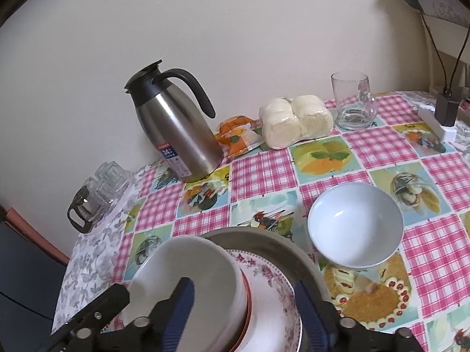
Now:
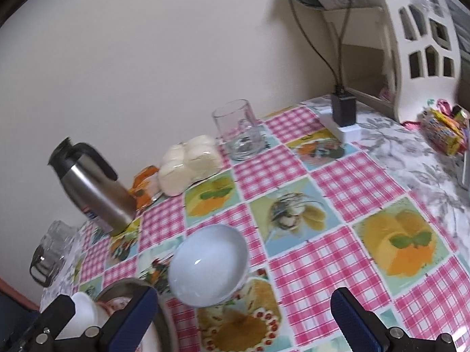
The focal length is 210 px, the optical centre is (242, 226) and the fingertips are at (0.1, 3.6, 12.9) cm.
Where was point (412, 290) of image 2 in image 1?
out of view
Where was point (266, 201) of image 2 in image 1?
[387, 174]
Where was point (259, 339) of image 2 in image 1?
[390, 309]
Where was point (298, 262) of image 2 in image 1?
[422, 237]
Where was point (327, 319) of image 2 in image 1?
[445, 294]
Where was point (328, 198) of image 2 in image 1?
[439, 186]
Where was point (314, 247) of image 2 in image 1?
[434, 226]
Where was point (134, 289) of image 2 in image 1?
[250, 241]
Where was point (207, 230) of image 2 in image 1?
[347, 186]
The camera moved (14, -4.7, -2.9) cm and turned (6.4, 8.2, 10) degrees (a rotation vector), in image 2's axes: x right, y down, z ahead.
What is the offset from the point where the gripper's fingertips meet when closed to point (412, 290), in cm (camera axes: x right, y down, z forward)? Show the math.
Same point in image 1: out of view, so can't triangulate
Estimated depth ≈ 18.1 cm
Right of the camera ≈ 20.4 cm
Down from the camera ≈ 7.6 cm
Offset = (right, down, depth) − fingertips = (20.4, 7.6, 18.1) − (0.1, 3.6, 12.9) = (20.3, 4.0, 5.2) cm
Between the fingers? no
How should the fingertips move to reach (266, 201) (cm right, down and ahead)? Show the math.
Same point in image 1: (387, 174)
Lens distortion: too large to triangulate
Estimated depth ≈ 34.5 cm
Right of the camera = (x − centre x) × depth / focal length = (266 − 242) × 34.5 / 210 = 3.9 cm
Down from the camera = (y − centre y) × depth / focal length = (201 − 226) × 34.5 / 210 = -4.1 cm
Offset = (right, down, depth) − fingertips = (3.9, -4.1, 34.5) − (0.1, 3.6, 12.9) = (3.8, -7.7, 21.6) cm
Between the fingers? no
